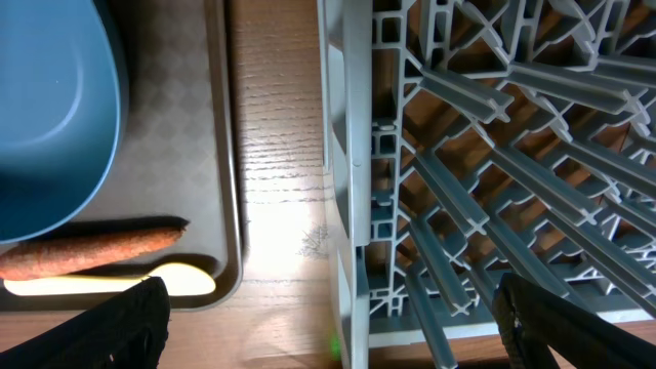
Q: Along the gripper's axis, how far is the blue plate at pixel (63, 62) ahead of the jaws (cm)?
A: 12.7 centimeters
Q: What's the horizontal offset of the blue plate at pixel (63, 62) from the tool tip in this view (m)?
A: left 0.151 meters
